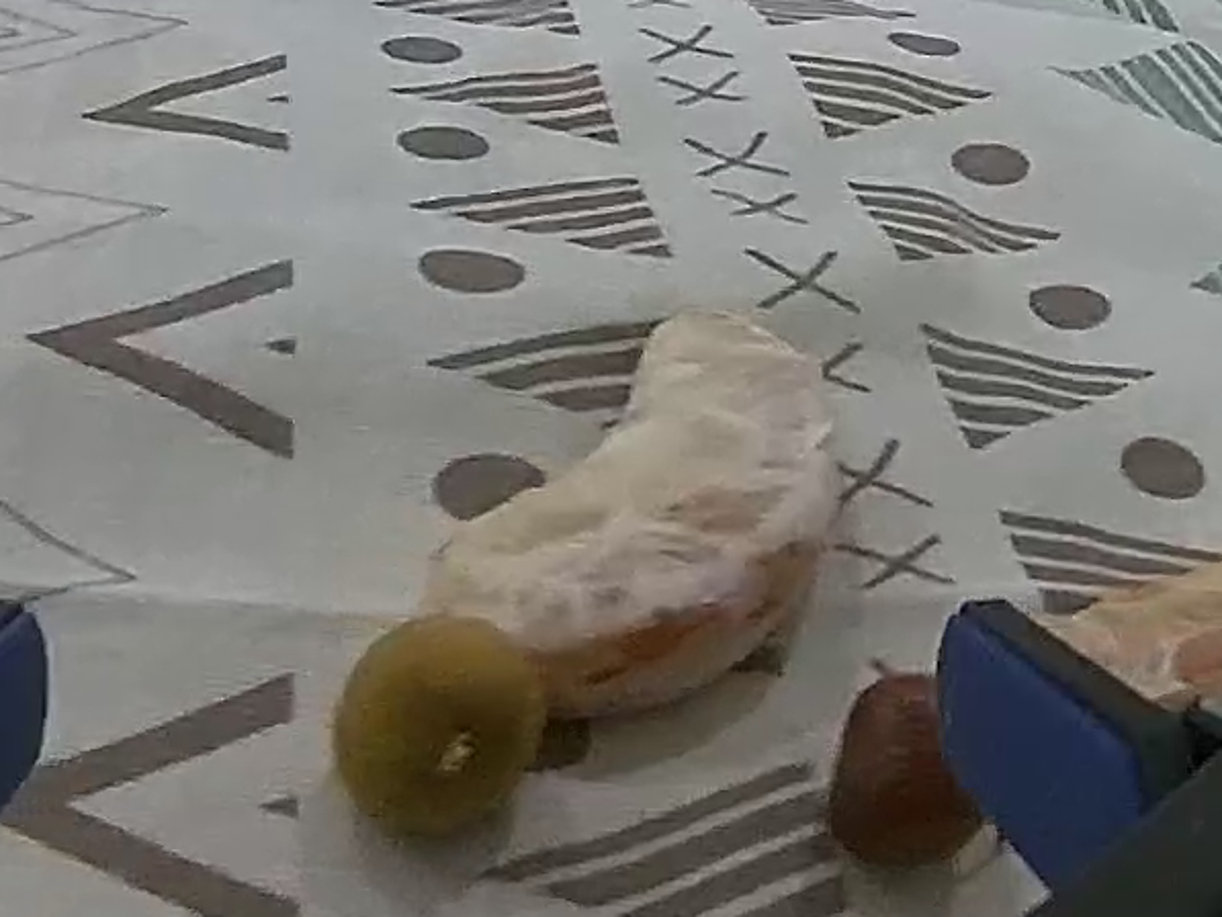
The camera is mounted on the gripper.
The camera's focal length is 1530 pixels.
Toward the small round olive-brown fruit located at (441, 717), the cloth located at (123, 209) must move in the image in this vertical direction: down.
For the cloth located at (123, 209) to get to the small round olive-brown fruit located at (441, 717), it must be dragged across the image to the right.
toward the cloth located at (123, 209), the camera-relative depth direction for the small round olive-brown fruit located at (441, 717): farther
